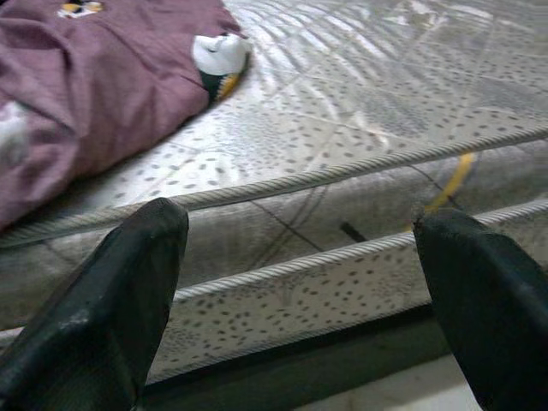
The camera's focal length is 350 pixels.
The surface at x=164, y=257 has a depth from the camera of 8.0 centimetres.
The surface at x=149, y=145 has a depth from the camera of 32.3 centimetres.
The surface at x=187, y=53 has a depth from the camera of 38.4 centimetres.
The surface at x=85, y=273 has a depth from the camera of 6.2 centimetres.
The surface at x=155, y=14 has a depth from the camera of 63.1 centimetres.
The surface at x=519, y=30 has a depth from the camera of 59.0 centimetres.
